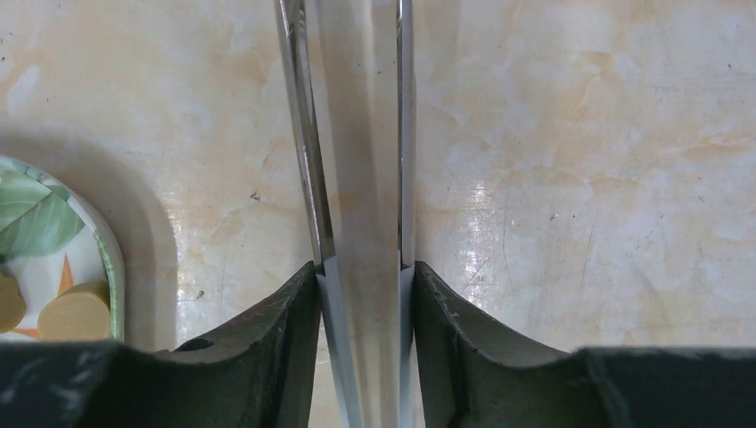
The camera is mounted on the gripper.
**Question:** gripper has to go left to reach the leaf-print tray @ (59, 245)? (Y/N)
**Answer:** Y

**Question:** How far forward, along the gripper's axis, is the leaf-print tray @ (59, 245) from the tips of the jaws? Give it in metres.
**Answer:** 0.006 metres

